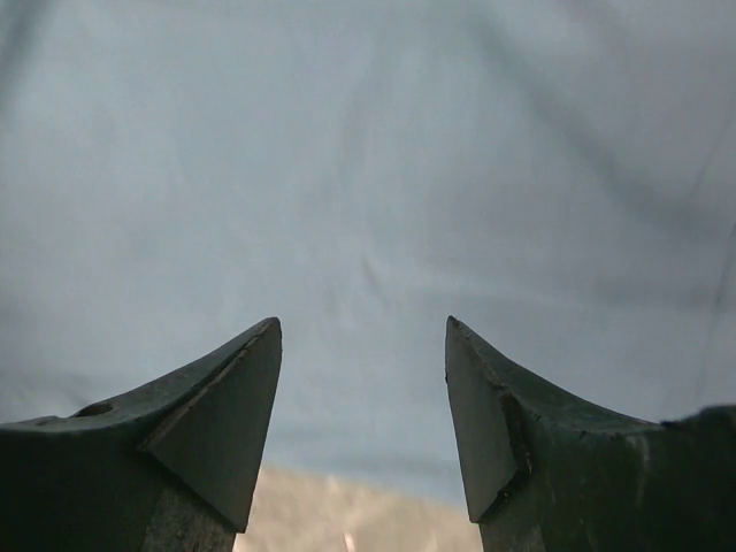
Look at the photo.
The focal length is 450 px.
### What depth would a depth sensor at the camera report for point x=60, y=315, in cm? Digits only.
31.0

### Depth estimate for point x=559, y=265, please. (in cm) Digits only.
23.2

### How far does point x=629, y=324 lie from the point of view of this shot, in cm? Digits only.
23.1

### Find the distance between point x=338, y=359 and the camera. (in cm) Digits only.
27.0

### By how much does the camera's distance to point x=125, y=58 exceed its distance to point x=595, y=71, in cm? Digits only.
4.9

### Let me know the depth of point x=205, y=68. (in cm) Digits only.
25.1

